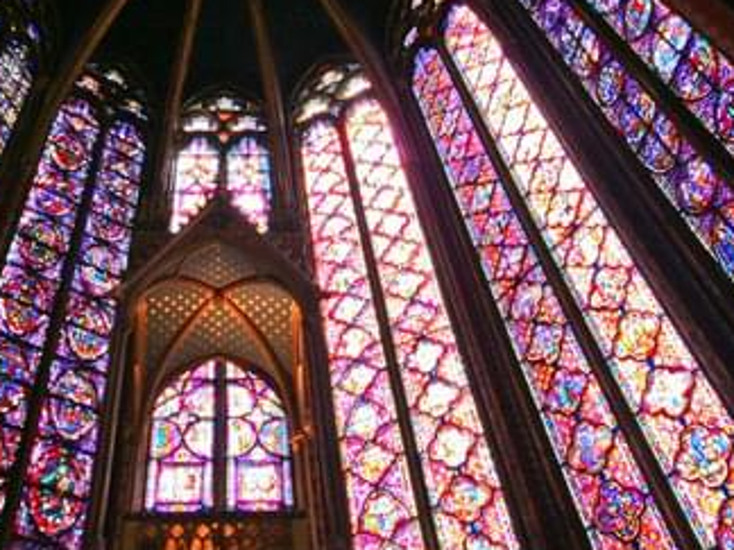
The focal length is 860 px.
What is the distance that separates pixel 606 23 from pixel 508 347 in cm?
343

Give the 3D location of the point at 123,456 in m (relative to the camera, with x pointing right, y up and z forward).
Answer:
(-2.08, -1.55, 7.26)

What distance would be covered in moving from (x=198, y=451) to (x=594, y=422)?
3.68m

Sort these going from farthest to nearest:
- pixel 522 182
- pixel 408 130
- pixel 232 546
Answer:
1. pixel 408 130
2. pixel 522 182
3. pixel 232 546

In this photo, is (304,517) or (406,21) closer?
(304,517)

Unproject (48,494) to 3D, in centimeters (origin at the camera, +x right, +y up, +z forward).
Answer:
(-327, -226, 865)

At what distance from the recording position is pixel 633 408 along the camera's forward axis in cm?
785

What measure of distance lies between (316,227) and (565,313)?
14.9 ft

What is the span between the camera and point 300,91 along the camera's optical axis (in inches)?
566

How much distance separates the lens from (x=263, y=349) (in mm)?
8548

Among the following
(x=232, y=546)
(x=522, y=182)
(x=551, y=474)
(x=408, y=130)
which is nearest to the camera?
(x=232, y=546)

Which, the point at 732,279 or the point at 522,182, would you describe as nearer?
the point at 732,279

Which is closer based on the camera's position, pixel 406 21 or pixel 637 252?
pixel 637 252

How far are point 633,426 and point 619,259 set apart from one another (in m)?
1.58

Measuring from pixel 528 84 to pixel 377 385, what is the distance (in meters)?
3.81

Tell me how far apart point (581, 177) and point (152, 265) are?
14.1 ft

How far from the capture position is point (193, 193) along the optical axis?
43.0ft

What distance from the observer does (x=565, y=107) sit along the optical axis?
9264 millimetres

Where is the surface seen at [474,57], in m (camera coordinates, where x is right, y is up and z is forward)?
(1.42, 2.95, 11.88)

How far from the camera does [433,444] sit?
9509 millimetres

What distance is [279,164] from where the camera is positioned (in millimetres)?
11640

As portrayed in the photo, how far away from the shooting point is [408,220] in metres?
11.7

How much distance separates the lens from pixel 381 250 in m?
11.6
